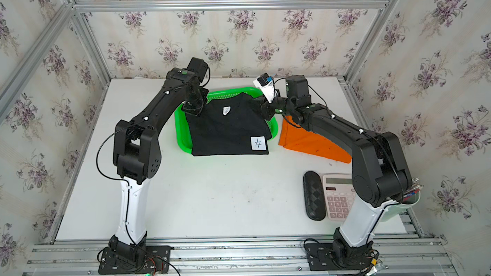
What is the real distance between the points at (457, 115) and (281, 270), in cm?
68.3
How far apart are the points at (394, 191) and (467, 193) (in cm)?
40.6
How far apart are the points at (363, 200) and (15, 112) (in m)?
0.919
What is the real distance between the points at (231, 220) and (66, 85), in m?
0.782
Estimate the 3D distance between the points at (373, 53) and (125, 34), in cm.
107.8
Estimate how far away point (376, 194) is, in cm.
48.7
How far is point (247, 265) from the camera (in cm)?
74.3
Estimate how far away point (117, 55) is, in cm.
117.5
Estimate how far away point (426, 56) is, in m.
0.837
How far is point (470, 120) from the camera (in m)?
0.705
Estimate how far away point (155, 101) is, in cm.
61.8
